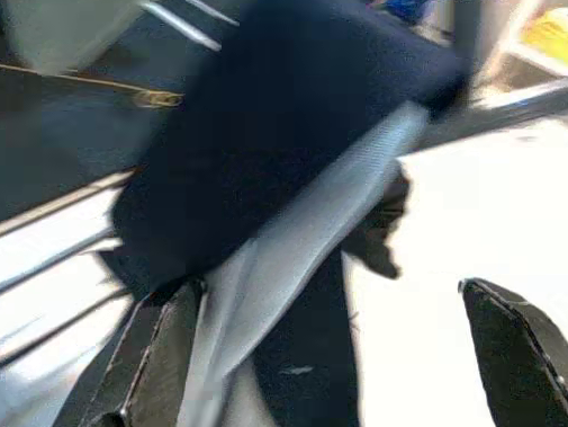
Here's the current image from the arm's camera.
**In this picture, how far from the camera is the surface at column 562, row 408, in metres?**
0.072

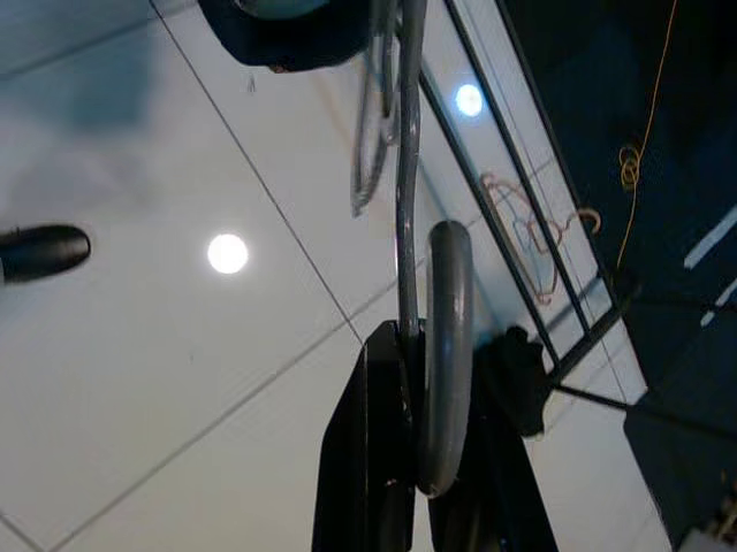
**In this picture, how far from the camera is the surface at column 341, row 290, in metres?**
0.840

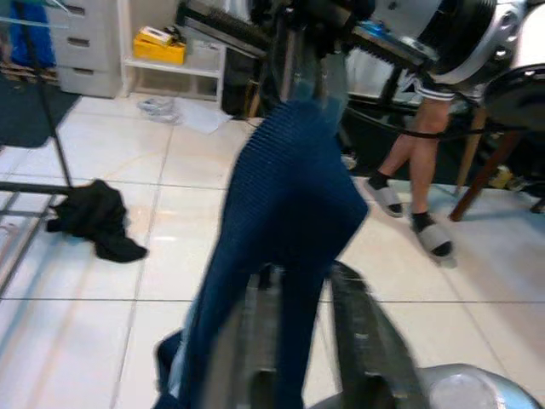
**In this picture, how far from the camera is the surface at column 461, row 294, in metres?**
1.265

